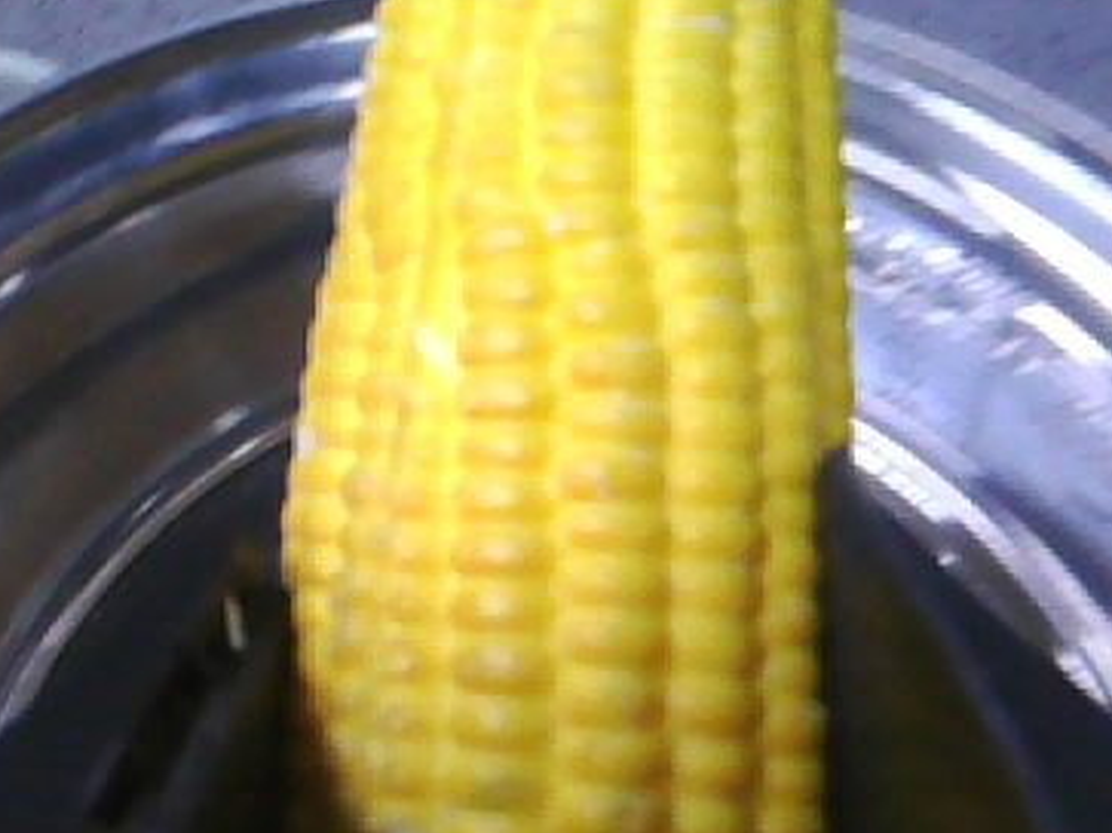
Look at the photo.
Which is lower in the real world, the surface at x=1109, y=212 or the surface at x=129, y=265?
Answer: the surface at x=129, y=265
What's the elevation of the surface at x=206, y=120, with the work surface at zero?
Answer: 12.4 centimetres
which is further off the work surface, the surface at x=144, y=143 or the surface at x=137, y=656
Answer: the surface at x=137, y=656
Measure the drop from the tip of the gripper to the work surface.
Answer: 18.9 centimetres
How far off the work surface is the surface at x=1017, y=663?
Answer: 22.1 centimetres
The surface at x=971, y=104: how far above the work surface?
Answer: 13.5 centimetres
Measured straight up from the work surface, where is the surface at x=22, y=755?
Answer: 22.9 centimetres
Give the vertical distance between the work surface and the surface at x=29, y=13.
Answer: 0.0 centimetres
